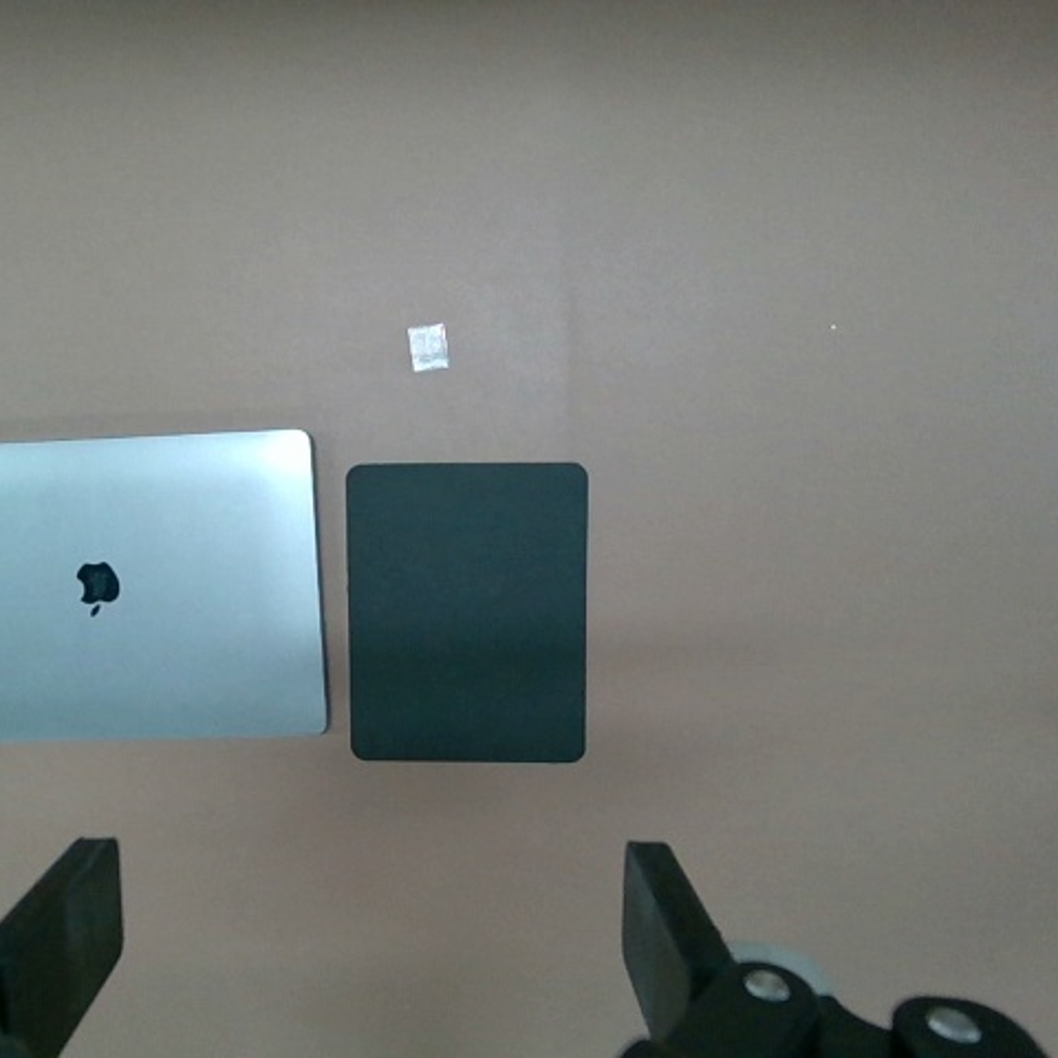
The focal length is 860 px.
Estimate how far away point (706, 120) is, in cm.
54.2
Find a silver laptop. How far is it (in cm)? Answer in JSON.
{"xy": [100, 589], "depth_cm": 58.9}
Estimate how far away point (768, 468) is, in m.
0.562
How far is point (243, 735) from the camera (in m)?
0.593
